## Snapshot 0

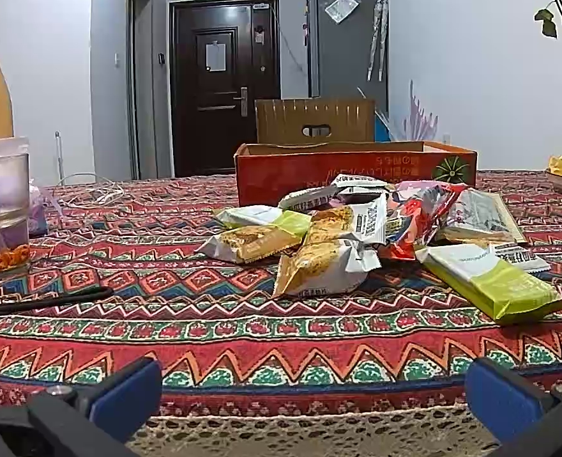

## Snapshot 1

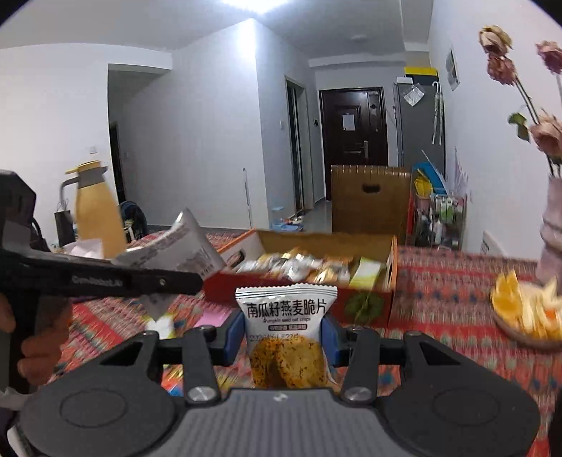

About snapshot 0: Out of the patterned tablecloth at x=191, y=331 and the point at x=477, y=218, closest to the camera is the patterned tablecloth at x=191, y=331.
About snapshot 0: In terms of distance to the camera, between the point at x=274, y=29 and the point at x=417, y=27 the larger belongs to the point at x=274, y=29.
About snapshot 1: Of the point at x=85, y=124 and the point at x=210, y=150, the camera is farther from the point at x=210, y=150.
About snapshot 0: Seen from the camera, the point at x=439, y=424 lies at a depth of 19.9 centimetres.
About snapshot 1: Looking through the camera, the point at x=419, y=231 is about 214.7 centimetres away.
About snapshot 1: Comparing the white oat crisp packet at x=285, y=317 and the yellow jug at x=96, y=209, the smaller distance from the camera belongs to the white oat crisp packet.
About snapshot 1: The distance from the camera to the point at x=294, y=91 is 370.5 centimetres.
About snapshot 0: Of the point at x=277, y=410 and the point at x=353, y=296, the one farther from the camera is the point at x=353, y=296.
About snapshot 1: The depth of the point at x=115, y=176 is 398.3 centimetres.
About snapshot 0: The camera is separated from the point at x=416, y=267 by 36.9 centimetres.
